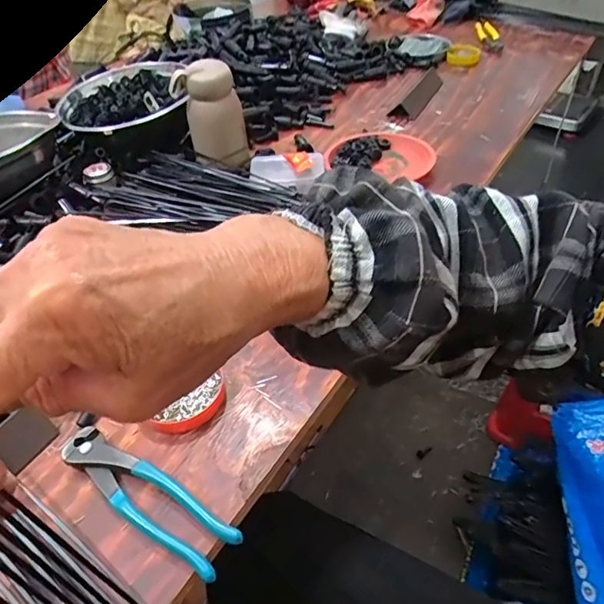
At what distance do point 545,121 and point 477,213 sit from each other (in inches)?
83.68

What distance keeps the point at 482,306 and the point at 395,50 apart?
0.95 meters

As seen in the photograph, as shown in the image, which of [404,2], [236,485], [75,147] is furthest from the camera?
[404,2]

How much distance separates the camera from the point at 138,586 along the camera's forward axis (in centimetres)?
33.8

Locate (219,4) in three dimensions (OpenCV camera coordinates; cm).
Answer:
(-20.3, -73.3, 121.3)

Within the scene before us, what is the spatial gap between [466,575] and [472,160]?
843 millimetres

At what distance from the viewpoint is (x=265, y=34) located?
978 millimetres

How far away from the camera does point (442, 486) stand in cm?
119.2

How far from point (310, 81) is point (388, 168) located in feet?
1.02

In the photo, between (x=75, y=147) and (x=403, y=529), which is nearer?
(x=75, y=147)

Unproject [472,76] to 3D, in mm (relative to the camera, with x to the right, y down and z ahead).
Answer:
(335, -445, 972)

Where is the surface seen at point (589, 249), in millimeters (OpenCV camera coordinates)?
(143, -26, 245)

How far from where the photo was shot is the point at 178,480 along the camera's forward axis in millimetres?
391

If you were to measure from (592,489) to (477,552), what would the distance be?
1.048 ft

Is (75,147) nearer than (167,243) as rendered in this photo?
No

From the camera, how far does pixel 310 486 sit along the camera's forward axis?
1.21 meters

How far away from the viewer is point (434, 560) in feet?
3.46

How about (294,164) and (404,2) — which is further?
(404,2)

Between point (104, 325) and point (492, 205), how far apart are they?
19.9 centimetres

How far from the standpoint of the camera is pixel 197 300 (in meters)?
0.17

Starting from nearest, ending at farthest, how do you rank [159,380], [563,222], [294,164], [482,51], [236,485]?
1. [159,380]
2. [563,222]
3. [236,485]
4. [294,164]
5. [482,51]

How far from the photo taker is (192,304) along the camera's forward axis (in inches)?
6.83

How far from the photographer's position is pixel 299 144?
30.61 inches
